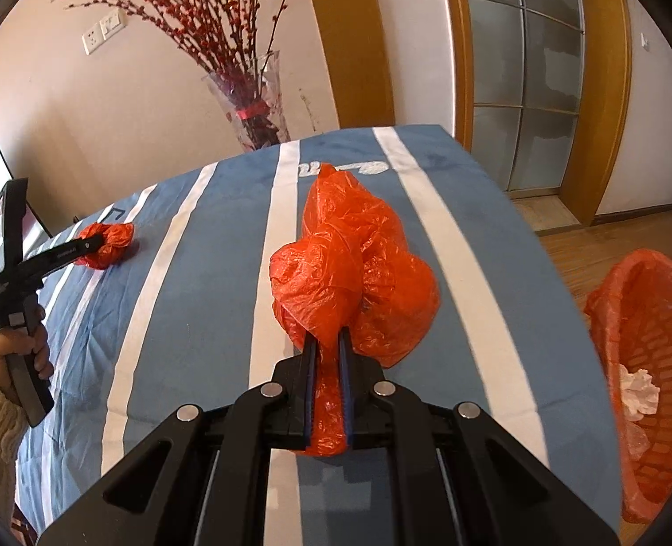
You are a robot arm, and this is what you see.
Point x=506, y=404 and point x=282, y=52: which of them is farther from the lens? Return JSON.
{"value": "point x=282, y=52"}
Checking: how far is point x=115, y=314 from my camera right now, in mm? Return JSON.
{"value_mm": 203}
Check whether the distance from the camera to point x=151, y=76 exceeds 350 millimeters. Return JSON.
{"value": true}
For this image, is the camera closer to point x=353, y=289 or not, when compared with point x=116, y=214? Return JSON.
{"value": true}
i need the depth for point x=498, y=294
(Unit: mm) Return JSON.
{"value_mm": 158}
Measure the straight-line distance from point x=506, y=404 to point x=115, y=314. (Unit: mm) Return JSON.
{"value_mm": 322}
